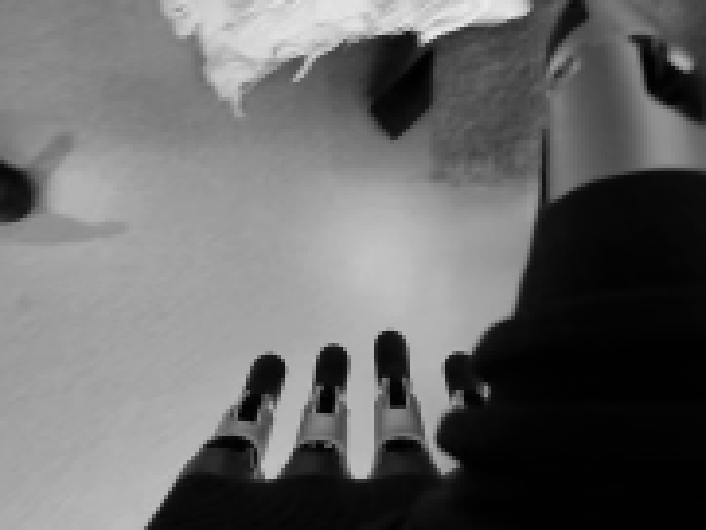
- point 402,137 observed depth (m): 0.65
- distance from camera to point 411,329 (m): 0.73
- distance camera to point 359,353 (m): 0.67
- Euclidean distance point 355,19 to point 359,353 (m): 0.47
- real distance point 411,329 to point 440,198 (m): 0.23
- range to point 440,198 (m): 0.72
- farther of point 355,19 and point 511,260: point 511,260
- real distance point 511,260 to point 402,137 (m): 0.39
